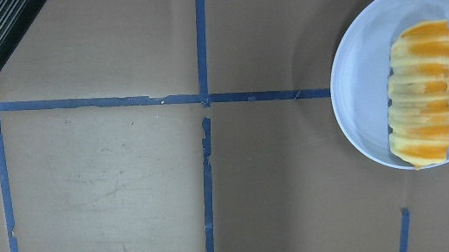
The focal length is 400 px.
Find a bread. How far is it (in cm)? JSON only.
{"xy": [425, 92], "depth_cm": 40.7}
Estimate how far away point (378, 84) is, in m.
0.45
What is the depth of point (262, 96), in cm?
45.3
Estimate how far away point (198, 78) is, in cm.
44.7
